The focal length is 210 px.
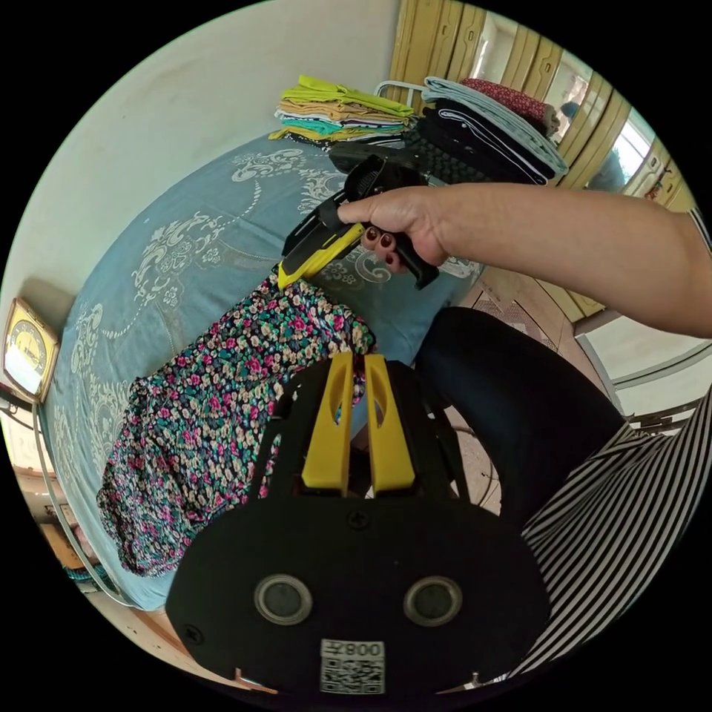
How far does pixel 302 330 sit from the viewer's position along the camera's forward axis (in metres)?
0.369

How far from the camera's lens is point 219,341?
14.65 inches

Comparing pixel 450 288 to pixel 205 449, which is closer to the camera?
pixel 205 449

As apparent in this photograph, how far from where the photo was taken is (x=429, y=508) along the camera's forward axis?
4.9 cm

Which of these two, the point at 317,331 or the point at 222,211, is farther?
the point at 222,211

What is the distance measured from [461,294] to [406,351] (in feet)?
0.739

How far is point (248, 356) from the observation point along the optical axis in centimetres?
37.2

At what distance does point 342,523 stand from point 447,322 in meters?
0.456

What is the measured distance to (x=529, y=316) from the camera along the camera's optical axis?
1331 mm

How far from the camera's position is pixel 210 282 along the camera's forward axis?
1.453 ft

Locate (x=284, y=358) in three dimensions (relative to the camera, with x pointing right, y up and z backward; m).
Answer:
(-0.140, 0.007, -0.376)

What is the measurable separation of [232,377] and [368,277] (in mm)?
362

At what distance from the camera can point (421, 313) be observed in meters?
0.444

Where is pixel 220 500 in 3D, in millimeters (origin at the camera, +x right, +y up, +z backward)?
(-268, -268, -295)

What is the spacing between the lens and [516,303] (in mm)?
1340

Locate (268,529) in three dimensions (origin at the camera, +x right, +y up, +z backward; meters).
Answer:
(-0.025, -0.046, -0.043)

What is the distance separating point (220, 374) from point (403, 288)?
0.433 meters

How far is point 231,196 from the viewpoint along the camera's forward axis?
1.753 ft

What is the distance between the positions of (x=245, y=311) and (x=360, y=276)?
10.40 inches

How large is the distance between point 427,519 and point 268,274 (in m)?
0.536
